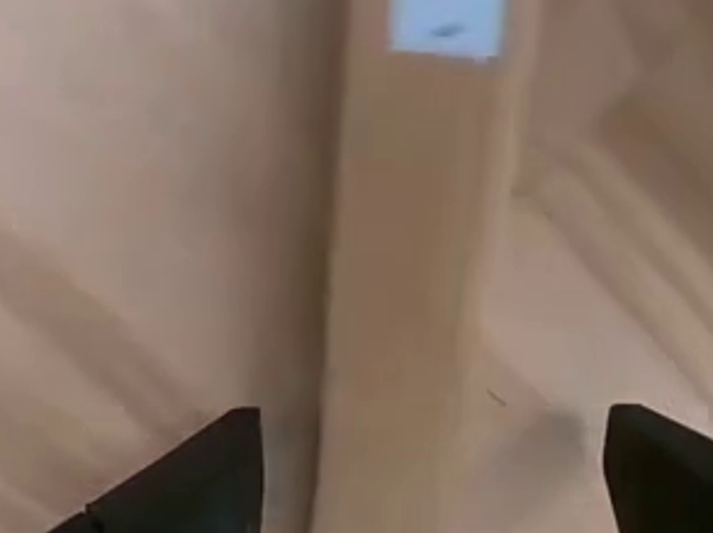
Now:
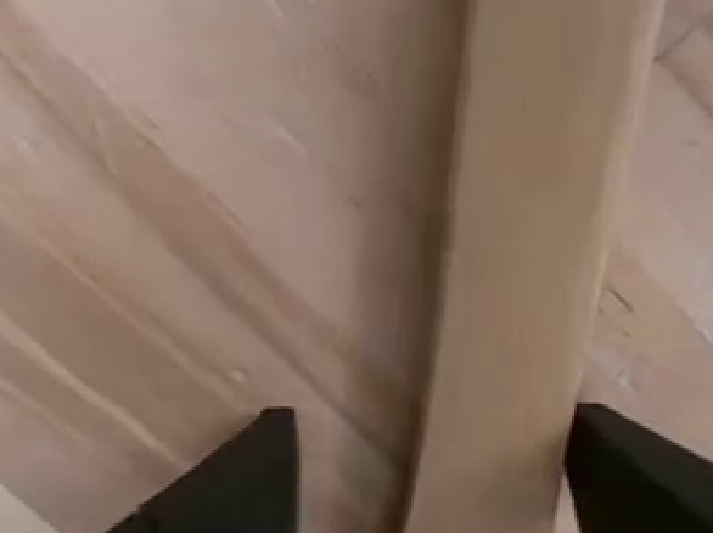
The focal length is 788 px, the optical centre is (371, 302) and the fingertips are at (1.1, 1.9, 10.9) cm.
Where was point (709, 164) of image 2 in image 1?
[575, 280]
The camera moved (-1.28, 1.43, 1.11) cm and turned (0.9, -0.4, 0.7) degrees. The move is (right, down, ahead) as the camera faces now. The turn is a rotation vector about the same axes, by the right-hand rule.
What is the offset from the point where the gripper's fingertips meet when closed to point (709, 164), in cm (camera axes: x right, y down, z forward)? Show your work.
Match in image 1: (575, 280)
Lens distortion: small
Corrected for the turn = (575, 280) rotated by (-0.9, 0.4, -0.7) degrees = (581, 290)
Disparity in x = 581 − 709 = -128 px
Pixels from centre = 581 − 371 = 210 px
Depth = (focal length × move right − pixels from centre × move ahead) ÷ disparity = (788 × (-1.28) − 210 × 1.11) ÷ (-128) = (-1008.64 − 233.1) ÷ (-128) = -1241.74 ÷ (-128) = 9.7 cm
Right of the camera = (x − centre x) × depth ÷ focal length = (709 − 371) × 9.7 ÷ 788 = 4.2 cm
Down from the camera = (y − centre y) × depth ÷ focal length = (164 − 302) × 9.7 ÷ 788 = -1.7 cm
Offset = (right, down, depth) − fingertips = (4.2, -1.7, 9.7) − (1.1, 1.9, 10.9) = (3.1, -3.6, -1.2) cm
Would the fingertips close on that exact spot? no
